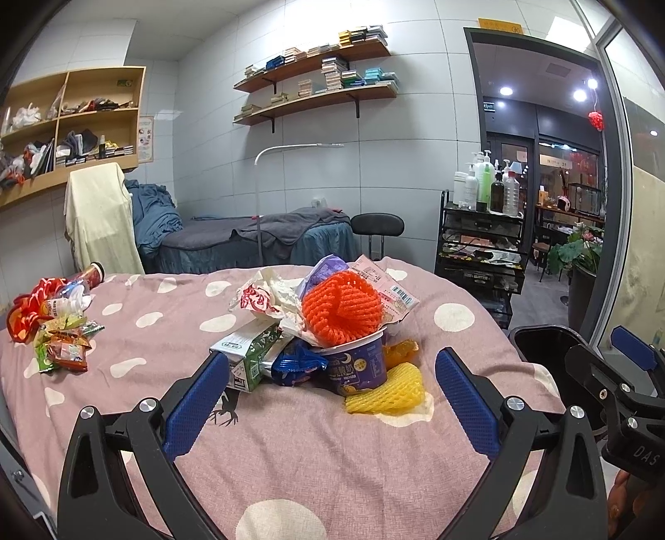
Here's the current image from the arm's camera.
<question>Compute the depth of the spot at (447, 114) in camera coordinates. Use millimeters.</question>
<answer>Around 1107 millimeters</answer>
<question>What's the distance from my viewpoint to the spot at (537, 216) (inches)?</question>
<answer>Around 123 inches</answer>
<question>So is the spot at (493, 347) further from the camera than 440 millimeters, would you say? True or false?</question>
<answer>False</answer>
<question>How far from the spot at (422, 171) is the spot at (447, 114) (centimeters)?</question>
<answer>Around 38 centimeters</answer>
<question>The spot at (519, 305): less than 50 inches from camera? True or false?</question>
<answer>False</answer>
